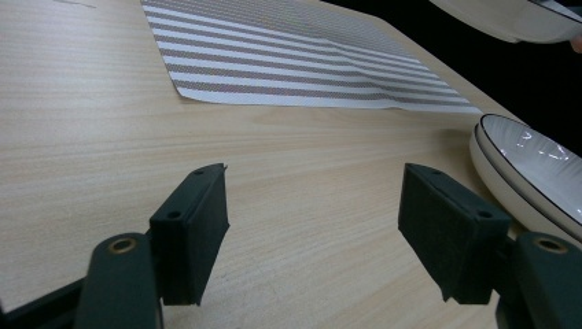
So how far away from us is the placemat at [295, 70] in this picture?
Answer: about 29.8 cm
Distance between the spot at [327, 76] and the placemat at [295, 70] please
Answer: about 4.0 cm
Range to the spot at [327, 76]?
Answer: about 31.8 cm
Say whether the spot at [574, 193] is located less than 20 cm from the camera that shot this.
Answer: no
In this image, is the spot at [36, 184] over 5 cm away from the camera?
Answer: yes
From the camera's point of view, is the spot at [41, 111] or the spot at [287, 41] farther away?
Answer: the spot at [287, 41]
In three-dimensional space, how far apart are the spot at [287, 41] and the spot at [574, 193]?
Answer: about 34.7 cm
